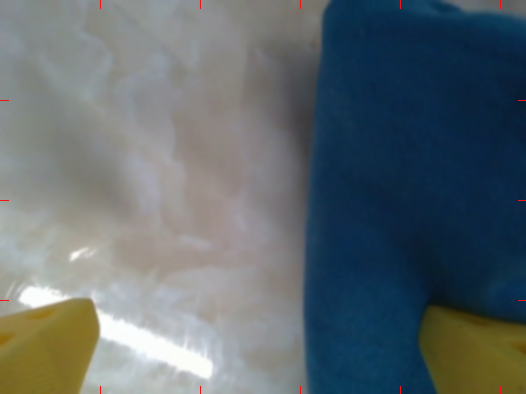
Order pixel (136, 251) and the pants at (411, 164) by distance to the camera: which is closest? The pants at (411, 164) sits closer.
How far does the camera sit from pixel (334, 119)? I'd estimate 9.9 cm.
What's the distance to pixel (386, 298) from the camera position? 9.5 cm from the camera.
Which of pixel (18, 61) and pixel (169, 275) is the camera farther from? Pixel (169, 275) sits farther back.
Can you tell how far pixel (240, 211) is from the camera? 13.6 cm, roughly.
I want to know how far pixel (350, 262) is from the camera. It's 9.6 cm away.
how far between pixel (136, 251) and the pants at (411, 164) My estimate is 10.3 cm.
